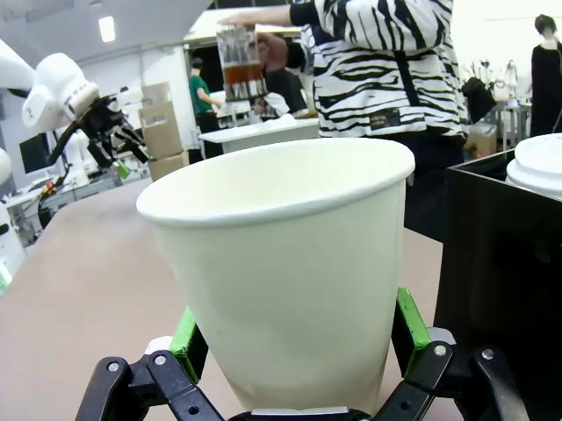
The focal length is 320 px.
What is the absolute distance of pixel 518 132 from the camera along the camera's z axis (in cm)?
383.0

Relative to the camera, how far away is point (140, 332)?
0.278 m

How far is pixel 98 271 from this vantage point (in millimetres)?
414

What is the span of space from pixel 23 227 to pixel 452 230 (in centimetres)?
270.4

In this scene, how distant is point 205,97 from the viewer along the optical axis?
427.4 cm

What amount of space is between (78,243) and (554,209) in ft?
2.218

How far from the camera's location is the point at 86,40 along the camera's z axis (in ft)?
12.669

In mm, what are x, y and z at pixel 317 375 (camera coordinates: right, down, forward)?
(12, 52, 96)

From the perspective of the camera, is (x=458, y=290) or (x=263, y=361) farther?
(x=458, y=290)

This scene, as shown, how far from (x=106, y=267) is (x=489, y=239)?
0.469 m

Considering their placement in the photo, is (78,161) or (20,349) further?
(78,161)

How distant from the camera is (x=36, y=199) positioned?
184.2 cm

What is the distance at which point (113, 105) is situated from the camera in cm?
55.2

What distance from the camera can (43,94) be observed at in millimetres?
503

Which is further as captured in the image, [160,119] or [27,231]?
[27,231]

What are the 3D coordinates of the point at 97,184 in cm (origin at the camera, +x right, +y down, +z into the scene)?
(-129.7, -23.1, 198.6)

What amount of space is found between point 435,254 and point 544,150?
21.6cm
